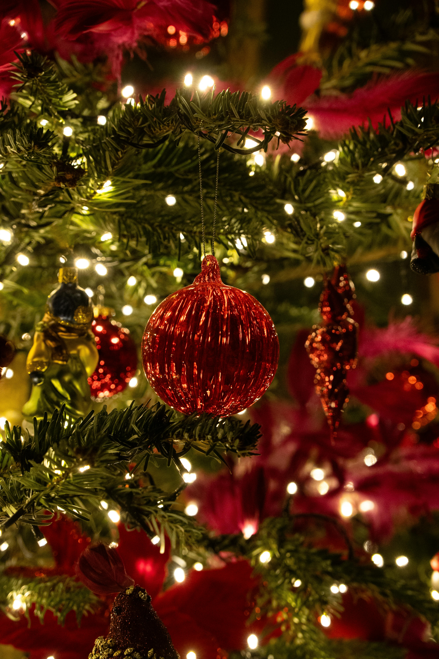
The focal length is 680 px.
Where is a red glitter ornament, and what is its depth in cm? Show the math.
Location: (334, 346)
Endpoints: (331, 437), (337, 267)
Size in the image = √((337 − 331)² + (437 − 267)²) = 170 px
Physical size ≈ 12.4 cm
Distance from the camera = focal length × physical size / size in the image = 680 × 12.4 / 170 = 49.6 cm
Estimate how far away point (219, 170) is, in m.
0.47
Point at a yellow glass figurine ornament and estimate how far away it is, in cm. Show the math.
Location: (62, 352)
Endpoints: (49, 418), (73, 267)
Size in the image = √((73 − 49)² + (418 − 267)²) = 153 px
Physical size ≈ 9.9 cm
Distance from the camera = focal length × physical size / size in the image = 680 × 9.9 / 153 = 44.0 cm
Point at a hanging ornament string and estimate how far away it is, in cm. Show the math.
Location: (201, 197)
Endpoints: (198, 136), (212, 255)
Size in the image = √((212 − 198)² + (255 − 136)²) = 120 px
Physical size ≈ 7.2 cm
Distance from the camera = focal length × physical size / size in the image = 680 × 7.2 / 120 = 40.8 cm
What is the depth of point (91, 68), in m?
0.57
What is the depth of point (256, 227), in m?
0.47
